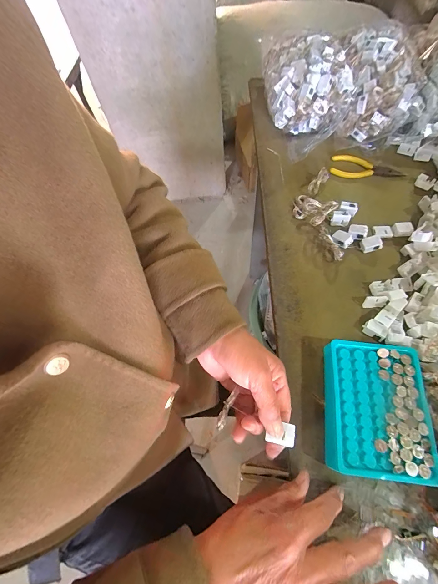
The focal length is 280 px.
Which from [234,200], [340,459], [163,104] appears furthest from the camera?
[234,200]

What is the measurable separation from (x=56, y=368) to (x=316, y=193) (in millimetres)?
431

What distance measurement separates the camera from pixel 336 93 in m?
0.44

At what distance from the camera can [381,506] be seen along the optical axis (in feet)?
0.86

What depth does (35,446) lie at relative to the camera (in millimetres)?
166

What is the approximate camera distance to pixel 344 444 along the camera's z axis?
0.867 feet

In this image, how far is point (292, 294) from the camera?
37.4 centimetres

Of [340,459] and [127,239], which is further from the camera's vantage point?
[340,459]

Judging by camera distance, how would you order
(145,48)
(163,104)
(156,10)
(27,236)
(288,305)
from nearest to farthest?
(27,236)
(288,305)
(156,10)
(145,48)
(163,104)

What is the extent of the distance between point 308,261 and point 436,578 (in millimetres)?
345

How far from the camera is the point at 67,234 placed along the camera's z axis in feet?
0.61

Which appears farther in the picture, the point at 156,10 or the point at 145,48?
the point at 145,48

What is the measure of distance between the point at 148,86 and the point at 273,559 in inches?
46.40

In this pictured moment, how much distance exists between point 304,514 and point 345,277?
277 millimetres

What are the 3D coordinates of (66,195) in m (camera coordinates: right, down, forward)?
(-0.096, -0.061, 0.179)

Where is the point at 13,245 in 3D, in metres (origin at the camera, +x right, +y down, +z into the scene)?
(-0.123, -0.028, 0.171)

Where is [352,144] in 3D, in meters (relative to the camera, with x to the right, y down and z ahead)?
(0.230, -0.254, 0.470)

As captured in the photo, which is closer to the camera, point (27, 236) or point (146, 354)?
point (27, 236)

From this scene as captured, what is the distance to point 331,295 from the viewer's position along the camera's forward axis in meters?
0.37

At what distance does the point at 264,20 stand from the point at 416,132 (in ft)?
4.58

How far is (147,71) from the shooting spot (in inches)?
35.50

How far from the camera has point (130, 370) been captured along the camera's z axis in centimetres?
21.7

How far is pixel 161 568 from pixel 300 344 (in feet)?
0.82
